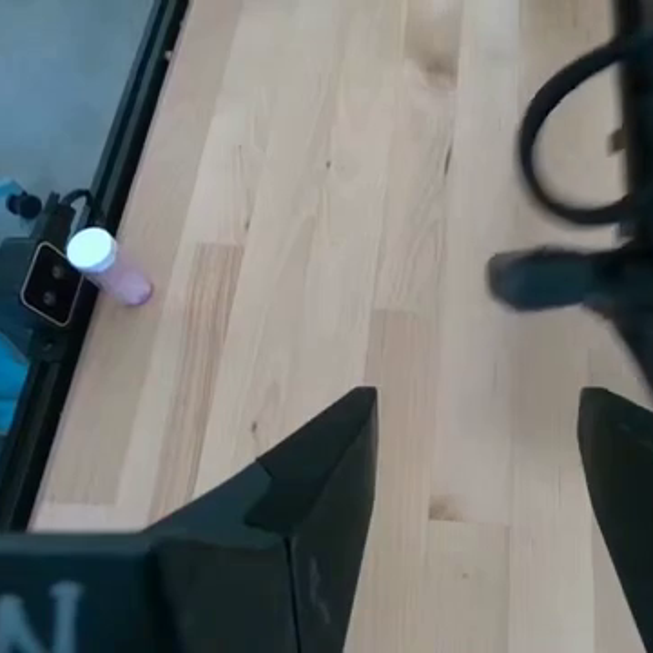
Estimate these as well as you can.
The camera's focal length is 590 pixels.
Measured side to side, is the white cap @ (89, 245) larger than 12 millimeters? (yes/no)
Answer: Yes.
